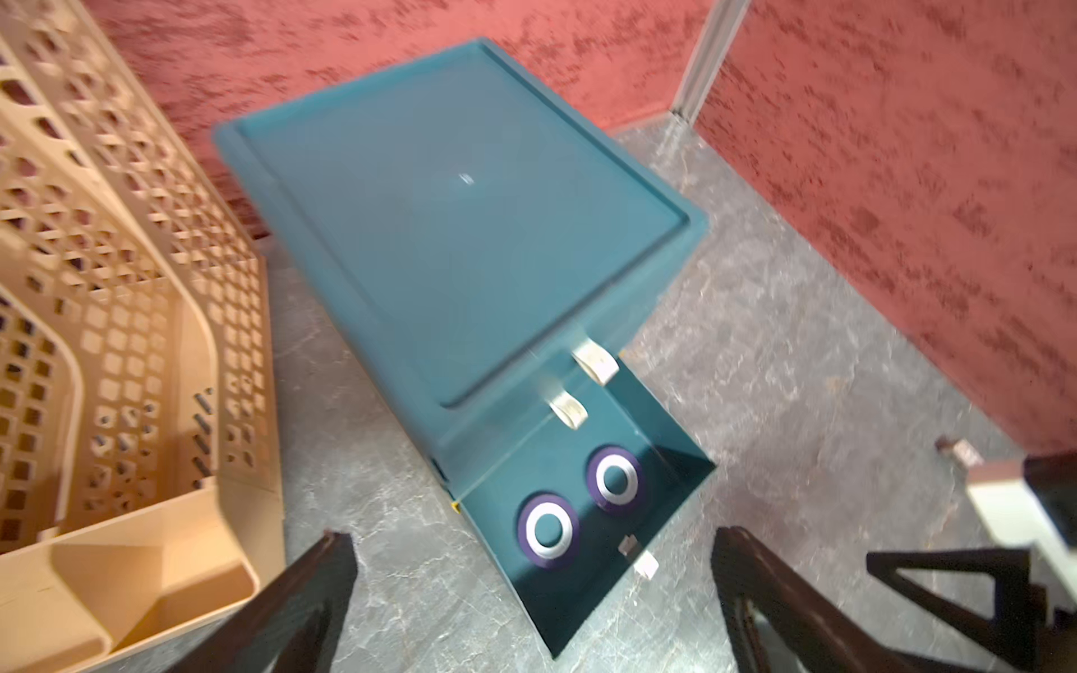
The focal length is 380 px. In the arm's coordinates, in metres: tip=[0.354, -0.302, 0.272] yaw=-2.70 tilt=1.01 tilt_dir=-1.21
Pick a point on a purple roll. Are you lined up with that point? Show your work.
Purple roll: at (547, 557)
Where the gripper would land if lowered vertically: (499, 565)
Error right in the picture ≈ 0.043 m
Error up in the picture ≈ 0.006 m
Picture right, in the arm's axes = (cos(yaw), sin(yaw)) = (cos(-2.70), sin(-2.70)) = (-0.904, -0.427)
Picture up, in the arm's axes = (-sin(yaw), cos(yaw)) = (0.427, -0.904)
Move = error right * picture right + error up * picture up = 0.043 * (-0.904, -0.427) + 0.006 * (0.427, -0.904) = (-0.036, -0.024) m
Goal = tip + move = (0.354, -0.302) + (-0.036, -0.024) = (0.318, -0.326) m
Length of the move = sqrt((-0.036)^2 + (-0.024)^2) = 0.043 m
Lined up (within 0.02 m)? 0.043 >= 0.02, so no
